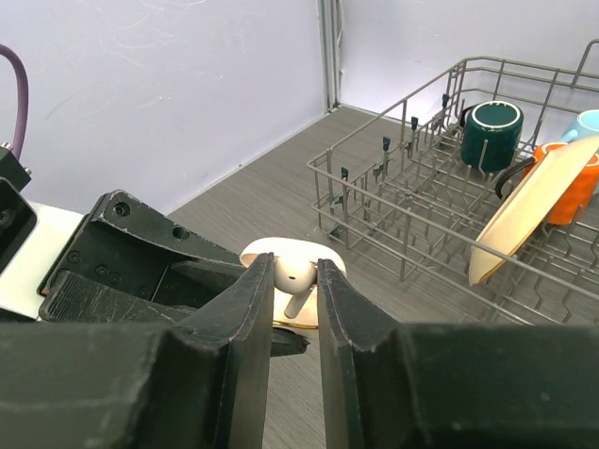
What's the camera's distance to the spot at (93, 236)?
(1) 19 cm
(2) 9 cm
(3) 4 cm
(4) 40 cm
(1)

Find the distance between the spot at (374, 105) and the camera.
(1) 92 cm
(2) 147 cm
(1)

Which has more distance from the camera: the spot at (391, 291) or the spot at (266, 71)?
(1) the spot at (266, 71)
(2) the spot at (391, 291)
(1)

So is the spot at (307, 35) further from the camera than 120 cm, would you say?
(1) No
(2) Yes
(1)

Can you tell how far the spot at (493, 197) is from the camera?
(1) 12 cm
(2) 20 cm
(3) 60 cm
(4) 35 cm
(3)

